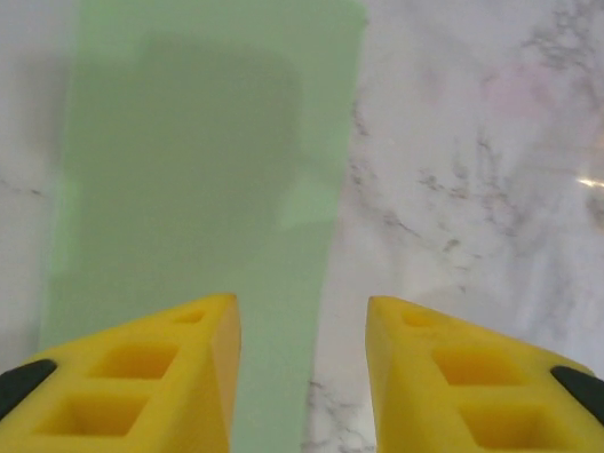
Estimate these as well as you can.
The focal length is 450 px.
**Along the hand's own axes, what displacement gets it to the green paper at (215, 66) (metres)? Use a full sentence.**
You'd move 0.03 meters to the left, 0.04 meters up and 0.06 meters forward.

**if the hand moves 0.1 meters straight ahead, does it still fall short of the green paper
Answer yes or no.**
no

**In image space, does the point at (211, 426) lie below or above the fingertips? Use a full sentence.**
The point at (211, 426) appears below the fingertips in the 2D image.

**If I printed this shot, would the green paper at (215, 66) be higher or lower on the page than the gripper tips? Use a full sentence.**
In the shot, the green paper at (215, 66) appears higher than the gripper tips.

